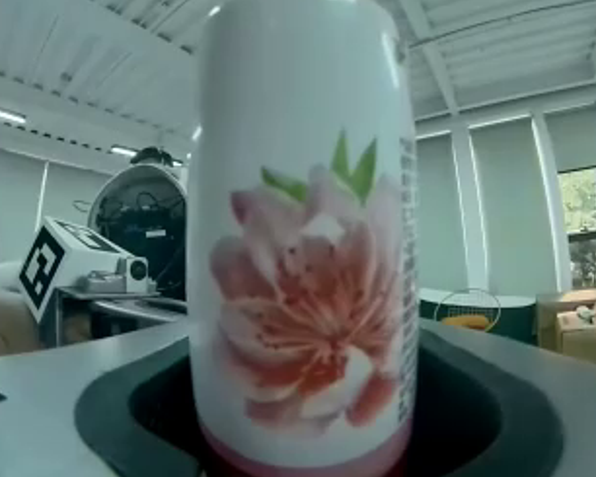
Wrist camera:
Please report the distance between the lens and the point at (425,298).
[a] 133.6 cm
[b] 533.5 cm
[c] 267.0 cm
[c]
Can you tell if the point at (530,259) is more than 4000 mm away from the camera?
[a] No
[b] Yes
[a]
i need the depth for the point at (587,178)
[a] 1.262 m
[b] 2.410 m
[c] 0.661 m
[b]
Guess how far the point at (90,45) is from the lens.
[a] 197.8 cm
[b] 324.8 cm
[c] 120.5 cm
[a]
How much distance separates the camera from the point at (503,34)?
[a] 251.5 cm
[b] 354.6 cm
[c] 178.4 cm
[c]
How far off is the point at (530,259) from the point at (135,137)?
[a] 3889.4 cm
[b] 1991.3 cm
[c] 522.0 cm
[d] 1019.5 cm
[c]
